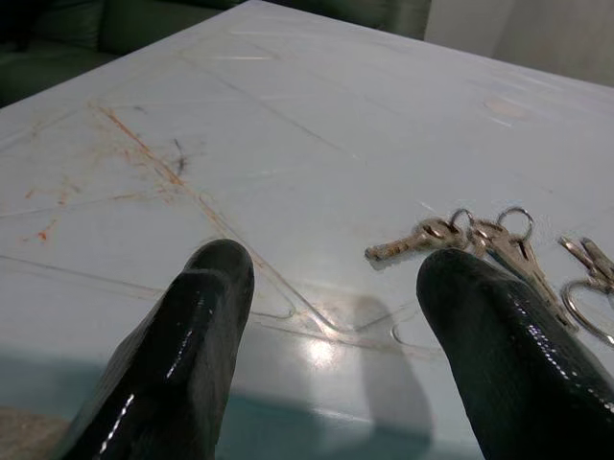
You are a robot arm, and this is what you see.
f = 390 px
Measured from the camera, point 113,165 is 20 centimetres away.
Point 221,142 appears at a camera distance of 24 centimetres.
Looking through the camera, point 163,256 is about 15 centimetres away.
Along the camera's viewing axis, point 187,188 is 19 centimetres out.
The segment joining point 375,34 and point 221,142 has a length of 59 centimetres.
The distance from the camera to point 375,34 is 71 centimetres.
